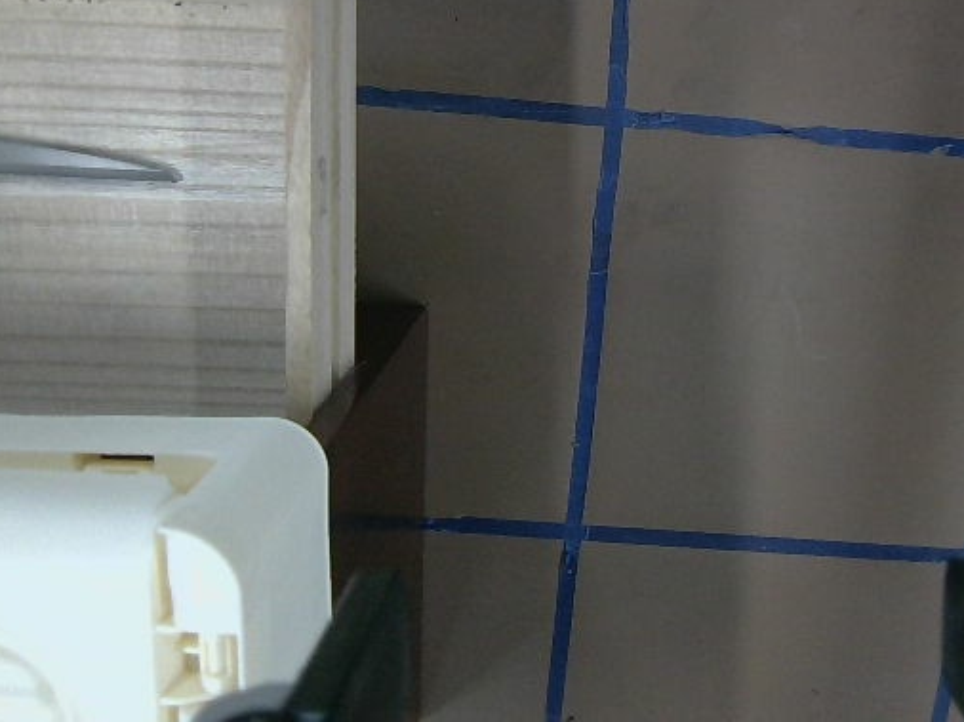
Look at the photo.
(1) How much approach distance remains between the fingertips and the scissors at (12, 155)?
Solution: 7.7 inches
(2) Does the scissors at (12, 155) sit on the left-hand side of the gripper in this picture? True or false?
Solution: True
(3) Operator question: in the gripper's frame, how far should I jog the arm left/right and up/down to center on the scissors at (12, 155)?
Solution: Left by 9.6 inches, up by 3.1 inches
